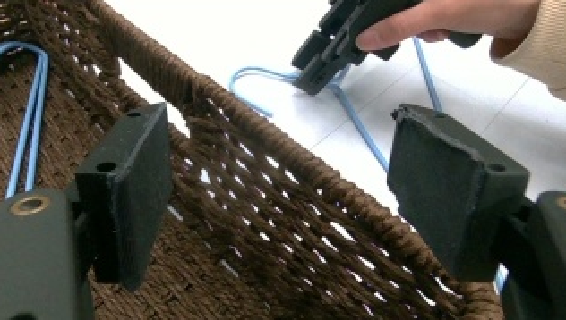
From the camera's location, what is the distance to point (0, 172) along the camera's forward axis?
0.252 meters

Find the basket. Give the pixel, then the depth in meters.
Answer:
[307, 220], 0.165 meters

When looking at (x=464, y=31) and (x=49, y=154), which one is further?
(x=464, y=31)

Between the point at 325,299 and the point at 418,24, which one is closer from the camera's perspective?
the point at 325,299

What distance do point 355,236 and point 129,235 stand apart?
9.2 centimetres

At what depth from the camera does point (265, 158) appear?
169 millimetres

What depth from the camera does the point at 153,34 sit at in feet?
1.276

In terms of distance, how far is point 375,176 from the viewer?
1.015 feet

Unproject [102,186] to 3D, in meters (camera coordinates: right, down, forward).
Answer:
(-0.035, 0.005, 0.074)

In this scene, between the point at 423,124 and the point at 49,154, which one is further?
the point at 49,154

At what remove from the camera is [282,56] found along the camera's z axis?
39.6 cm

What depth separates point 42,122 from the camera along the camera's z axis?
0.285 meters

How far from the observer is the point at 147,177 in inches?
3.55

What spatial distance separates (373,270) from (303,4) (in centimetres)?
39.7

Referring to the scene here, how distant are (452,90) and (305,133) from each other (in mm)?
172

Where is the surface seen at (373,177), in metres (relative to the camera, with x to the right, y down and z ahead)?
(0.070, 0.014, 0.308)

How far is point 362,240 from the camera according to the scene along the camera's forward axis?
0.480ft

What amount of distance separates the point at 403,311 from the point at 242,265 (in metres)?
0.108
